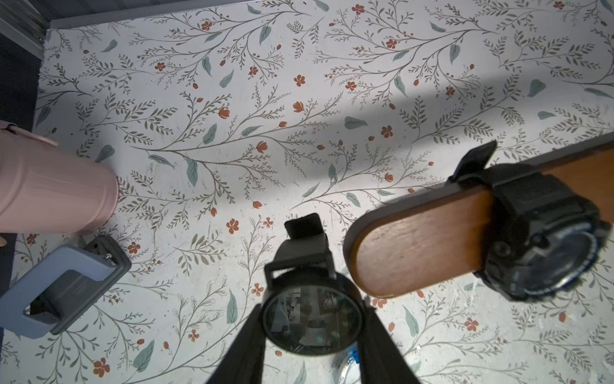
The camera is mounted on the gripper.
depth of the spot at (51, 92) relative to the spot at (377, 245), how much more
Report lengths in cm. 20.7
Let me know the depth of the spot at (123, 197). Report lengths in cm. 28.4
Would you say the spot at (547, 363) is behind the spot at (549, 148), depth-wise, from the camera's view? No.
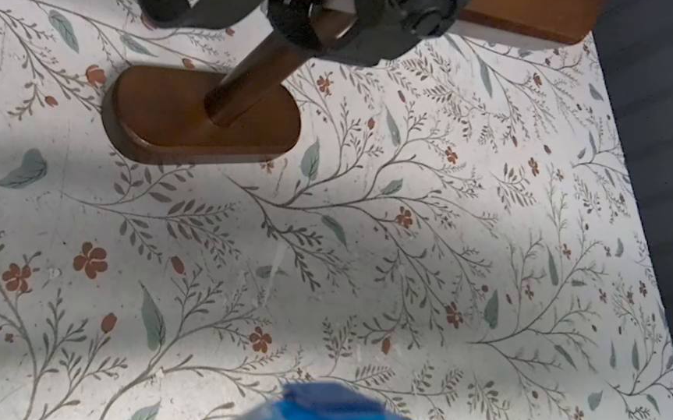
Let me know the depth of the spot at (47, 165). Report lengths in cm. 22.1
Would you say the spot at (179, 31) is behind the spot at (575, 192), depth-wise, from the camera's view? No.
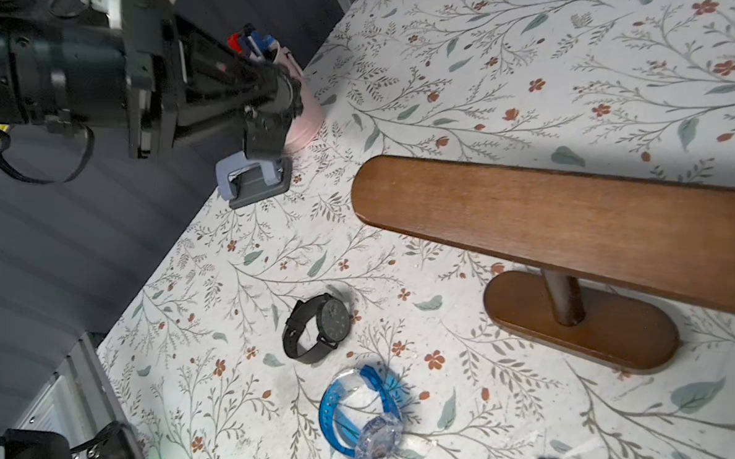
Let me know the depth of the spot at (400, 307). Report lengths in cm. 40.4
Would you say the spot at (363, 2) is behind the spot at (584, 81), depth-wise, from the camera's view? Yes.
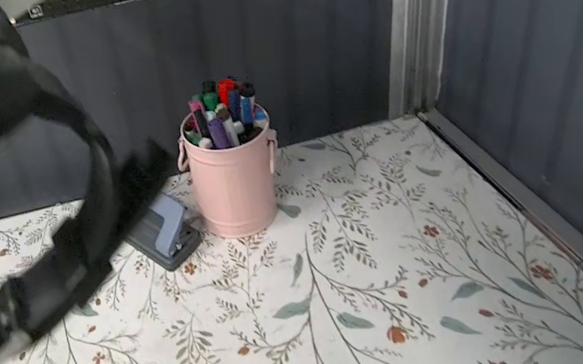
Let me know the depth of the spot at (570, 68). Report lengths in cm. 54.7
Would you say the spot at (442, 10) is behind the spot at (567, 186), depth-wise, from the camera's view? Yes.
